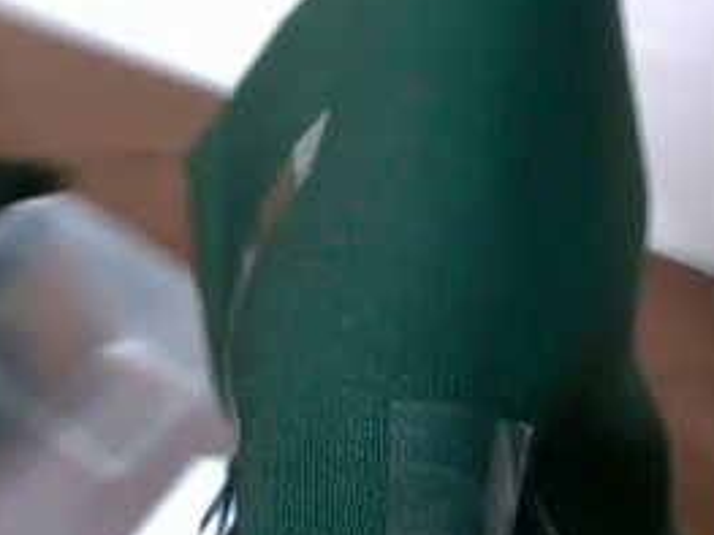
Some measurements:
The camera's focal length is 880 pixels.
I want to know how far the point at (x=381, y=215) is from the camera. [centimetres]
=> 8cm
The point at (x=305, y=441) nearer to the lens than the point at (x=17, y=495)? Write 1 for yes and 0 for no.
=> 1
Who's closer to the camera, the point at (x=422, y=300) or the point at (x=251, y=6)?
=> the point at (x=422, y=300)
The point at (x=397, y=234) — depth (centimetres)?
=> 8cm
